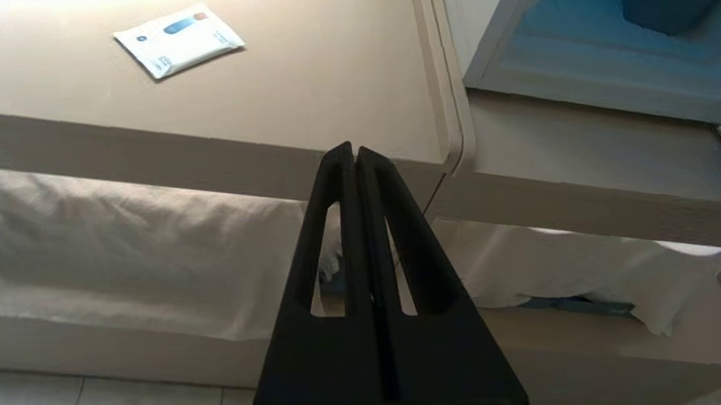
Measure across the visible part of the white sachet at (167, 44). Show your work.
True size ~ 11.9 cm
Endpoints: (134, 56), (226, 24)
Apparent size = sqrt((226 - 134)**2 + (56 - 24)**2) = 97 px
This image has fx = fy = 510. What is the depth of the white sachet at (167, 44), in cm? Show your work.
Depth = focal length * true size / apparent size = 510 * 11.9 / 97 = 62.6 cm
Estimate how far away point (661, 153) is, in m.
0.608
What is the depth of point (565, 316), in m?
1.016
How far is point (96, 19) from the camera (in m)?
0.617
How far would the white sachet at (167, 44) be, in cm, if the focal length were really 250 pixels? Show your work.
Depth = focal length * true size / apparent size = 250 * 11.9 / 97 = 30.7 cm
